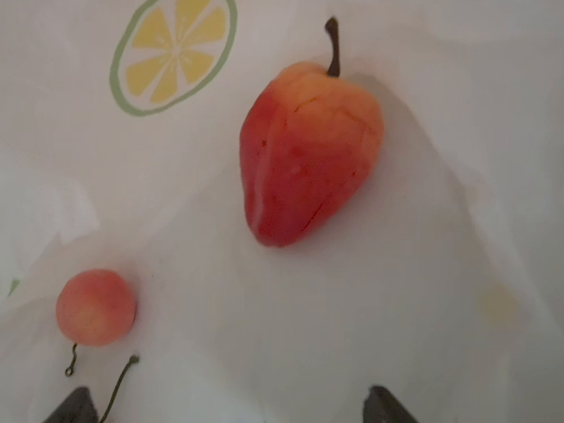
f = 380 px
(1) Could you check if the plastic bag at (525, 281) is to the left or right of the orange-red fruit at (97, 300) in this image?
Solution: right
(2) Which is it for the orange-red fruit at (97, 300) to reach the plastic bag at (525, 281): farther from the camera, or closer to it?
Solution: closer
